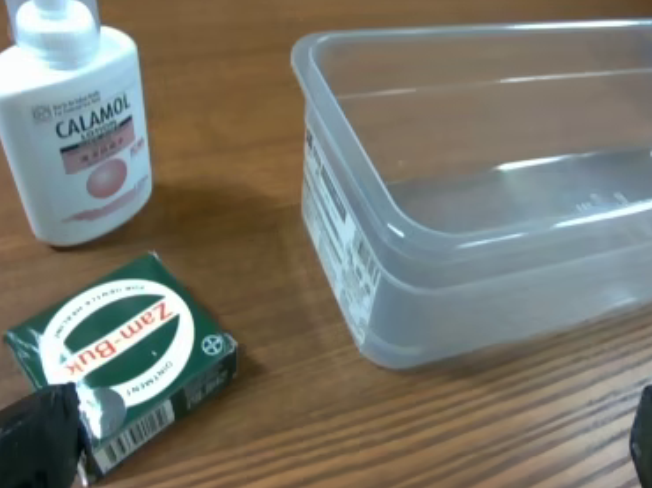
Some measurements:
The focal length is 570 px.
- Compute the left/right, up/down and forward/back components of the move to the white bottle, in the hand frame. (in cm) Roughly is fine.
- 11 cm to the left, 2 cm up and 14 cm forward
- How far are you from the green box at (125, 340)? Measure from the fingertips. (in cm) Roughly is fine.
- approx. 15 cm
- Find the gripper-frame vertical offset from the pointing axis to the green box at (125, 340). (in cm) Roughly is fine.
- 7 cm down
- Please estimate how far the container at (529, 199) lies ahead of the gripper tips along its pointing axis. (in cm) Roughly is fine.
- approx. 25 cm
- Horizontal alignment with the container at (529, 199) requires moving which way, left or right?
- right
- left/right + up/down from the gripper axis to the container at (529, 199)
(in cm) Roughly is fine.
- 10 cm to the right and 7 cm down
